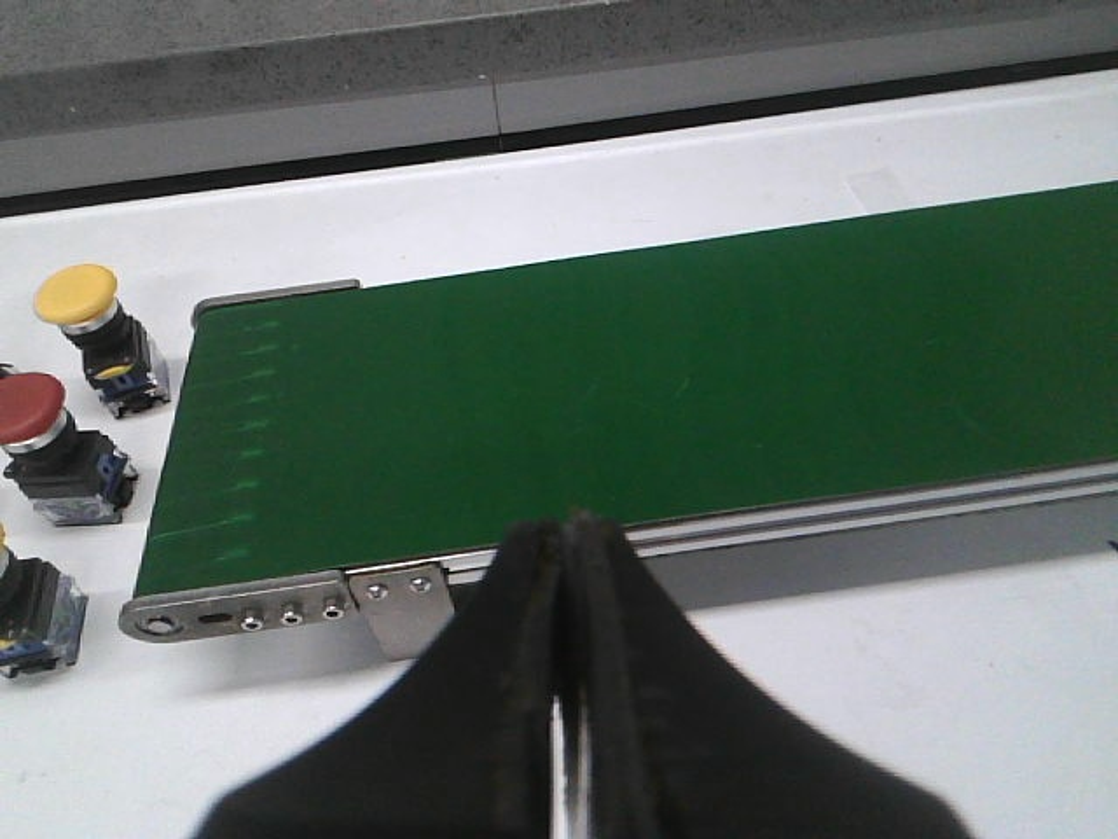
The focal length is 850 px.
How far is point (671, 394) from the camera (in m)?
0.35
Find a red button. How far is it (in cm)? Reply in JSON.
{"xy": [32, 397], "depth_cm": 36.3}
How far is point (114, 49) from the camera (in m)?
0.51
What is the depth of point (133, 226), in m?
0.56
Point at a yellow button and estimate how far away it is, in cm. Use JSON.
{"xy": [79, 292], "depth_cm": 40.5}
